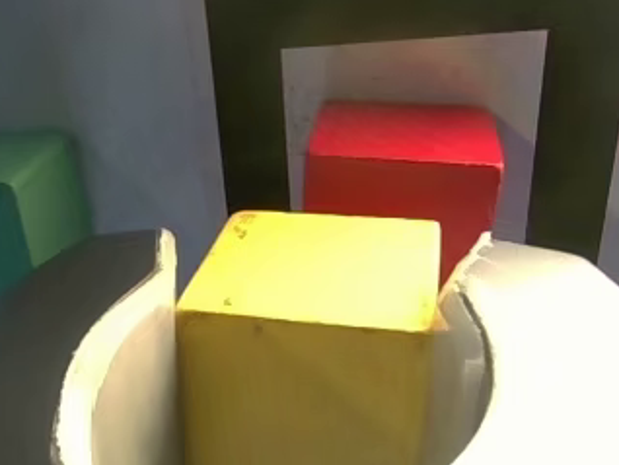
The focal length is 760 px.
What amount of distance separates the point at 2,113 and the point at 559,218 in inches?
6.02

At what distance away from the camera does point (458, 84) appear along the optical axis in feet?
0.641

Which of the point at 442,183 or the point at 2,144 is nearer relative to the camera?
the point at 442,183

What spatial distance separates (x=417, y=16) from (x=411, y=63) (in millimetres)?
11

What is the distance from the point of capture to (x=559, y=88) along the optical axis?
19.4 cm

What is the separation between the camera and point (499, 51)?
0.191 meters

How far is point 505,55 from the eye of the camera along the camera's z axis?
192mm

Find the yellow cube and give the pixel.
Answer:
(314, 351)

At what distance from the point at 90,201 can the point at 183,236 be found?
0.097ft

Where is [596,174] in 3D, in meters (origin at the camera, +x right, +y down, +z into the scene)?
(0.069, -0.014, 0.202)

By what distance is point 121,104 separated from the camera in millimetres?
205

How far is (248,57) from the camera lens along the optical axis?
0.197 meters

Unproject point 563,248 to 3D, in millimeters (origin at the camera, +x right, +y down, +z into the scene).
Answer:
(65, 5, 211)

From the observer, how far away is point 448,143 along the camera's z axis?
0.173 metres

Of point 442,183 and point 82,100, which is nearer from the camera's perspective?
point 442,183

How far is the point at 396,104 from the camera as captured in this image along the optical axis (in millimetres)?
198

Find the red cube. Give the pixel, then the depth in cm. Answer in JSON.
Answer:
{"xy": [403, 179], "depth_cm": 16.4}

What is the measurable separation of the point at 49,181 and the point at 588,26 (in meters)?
0.133
